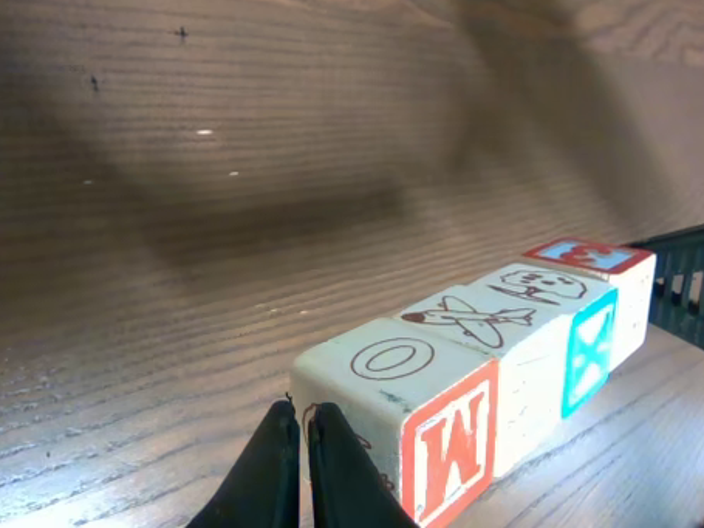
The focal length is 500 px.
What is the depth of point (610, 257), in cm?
15.2
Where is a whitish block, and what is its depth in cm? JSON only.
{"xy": [412, 383], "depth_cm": 9.4}
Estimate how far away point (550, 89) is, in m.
0.327
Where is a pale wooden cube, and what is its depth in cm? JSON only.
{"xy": [542, 329], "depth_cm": 11.3}
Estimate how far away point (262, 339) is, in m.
0.184
